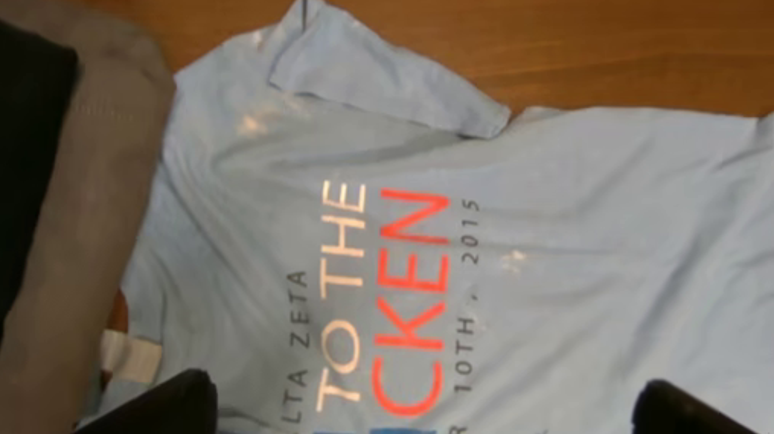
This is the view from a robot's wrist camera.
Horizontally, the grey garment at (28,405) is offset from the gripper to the left.
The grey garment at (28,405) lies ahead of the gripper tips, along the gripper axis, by 0.13 m.
